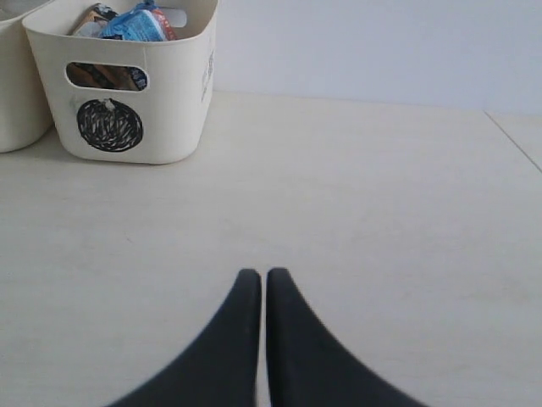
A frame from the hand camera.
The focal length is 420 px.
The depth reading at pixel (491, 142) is 581 mm.
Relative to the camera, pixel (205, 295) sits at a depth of 332 mm.
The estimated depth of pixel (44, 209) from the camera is 404 mm.
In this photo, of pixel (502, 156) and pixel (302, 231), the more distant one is pixel (502, 156).
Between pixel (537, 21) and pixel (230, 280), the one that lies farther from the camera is pixel (537, 21).
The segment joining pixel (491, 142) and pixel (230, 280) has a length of 434 mm.
